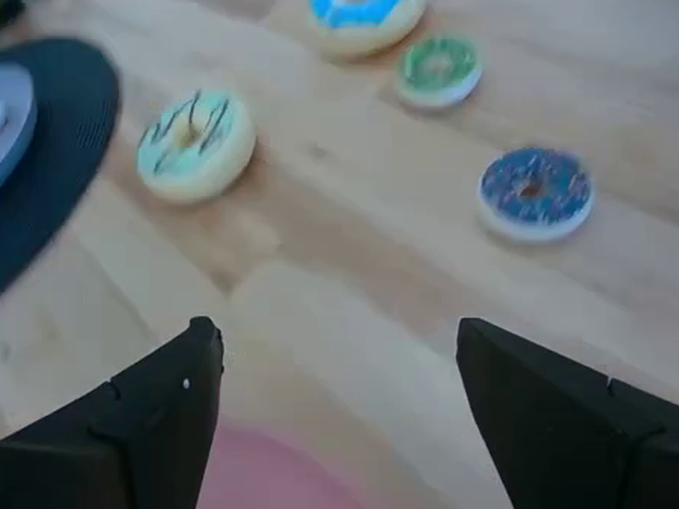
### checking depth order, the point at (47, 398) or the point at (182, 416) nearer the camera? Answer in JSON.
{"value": "point at (182, 416)"}

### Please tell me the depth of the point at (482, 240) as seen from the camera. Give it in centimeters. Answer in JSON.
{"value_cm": 24}

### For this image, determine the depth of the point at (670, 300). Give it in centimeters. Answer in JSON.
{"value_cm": 21}

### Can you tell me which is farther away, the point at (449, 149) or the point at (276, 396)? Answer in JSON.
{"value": "point at (449, 149)"}

